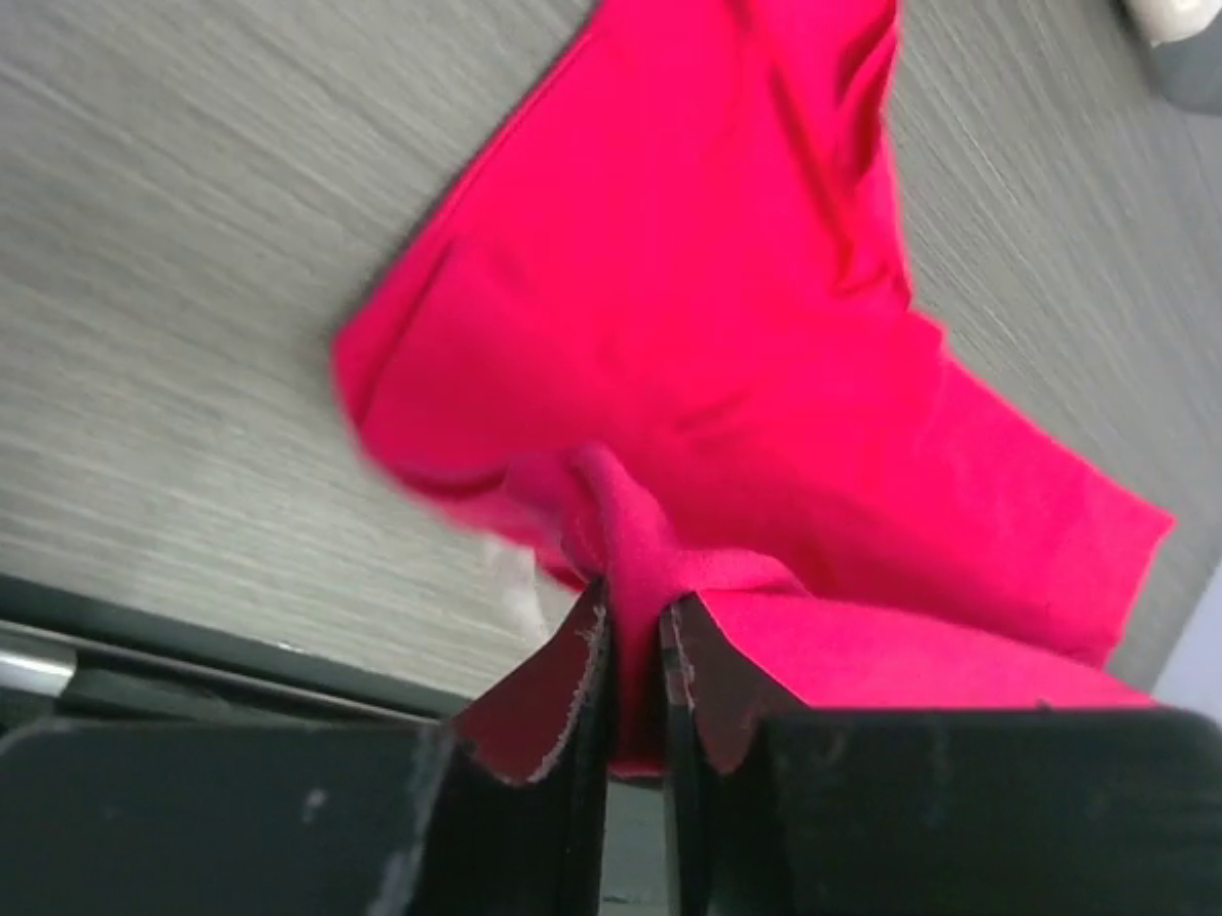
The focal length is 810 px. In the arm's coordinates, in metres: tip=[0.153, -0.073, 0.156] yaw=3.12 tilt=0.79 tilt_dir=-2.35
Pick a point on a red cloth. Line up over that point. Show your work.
Red cloth: pixel (650, 360)
Where the gripper would land: (387, 430)
Offset right in the picture ≈ 0.102 m
Offset up in the picture ≈ 0.013 m
Picture right, in the arm's axes = (cos(yaw), sin(yaw)) = (cos(3.12), sin(3.12)) = (-1.000, 0.022)
Picture up, in the arm's axes = (-sin(yaw), cos(yaw)) = (-0.022, -1.000)
Move = offset right * picture right + offset up * picture up = 0.102 * (-1.000, 0.022) + 0.013 * (-0.022, -1.000) = (-0.102, -0.011) m
New position = tip + move = (0.153, -0.073) + (-0.102, -0.011) = (0.051, -0.084) m
Distance to move = sqrt((-0.102)^2 + (-0.011)^2) = 0.103 m
Already lined up (within 0.02 m)? 0.103 >= 0.02, so no
